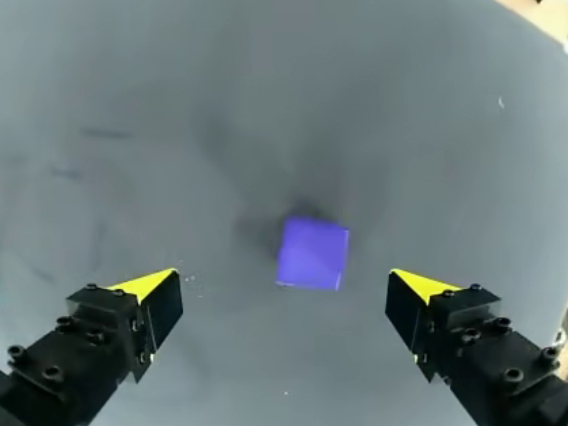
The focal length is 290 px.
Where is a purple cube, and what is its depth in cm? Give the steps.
Position in the image: (315, 254)
Edges: (280, 249), (346, 258)
Apparent size = sqrt((346 - 280)**2 + (258 - 249)**2) = 67 px
Physical size ~ 3.1 cm
Depth = focal length * physical size / apparent size = 290 * 3.1 / 67 = 13.4 cm
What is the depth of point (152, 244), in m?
0.156
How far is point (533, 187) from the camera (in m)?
0.165
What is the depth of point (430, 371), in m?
0.065
